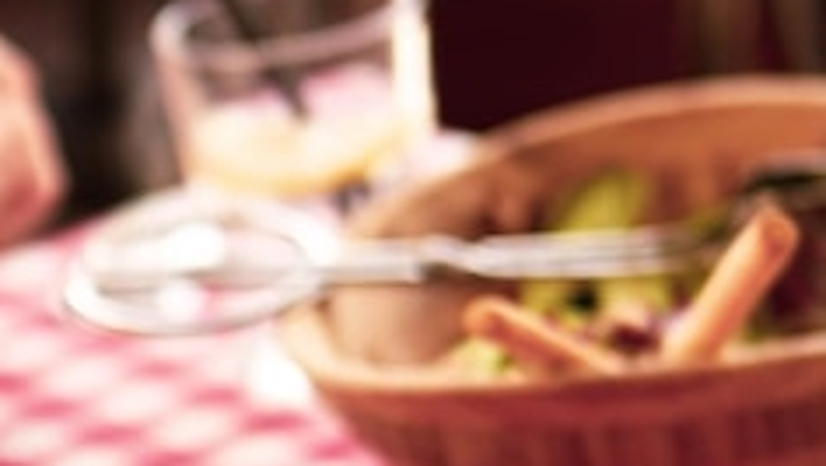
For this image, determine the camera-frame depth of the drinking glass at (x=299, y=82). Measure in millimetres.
1357 millimetres

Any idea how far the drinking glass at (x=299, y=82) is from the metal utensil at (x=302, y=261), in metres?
0.146 metres

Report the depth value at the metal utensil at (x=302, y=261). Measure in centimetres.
123.0 centimetres

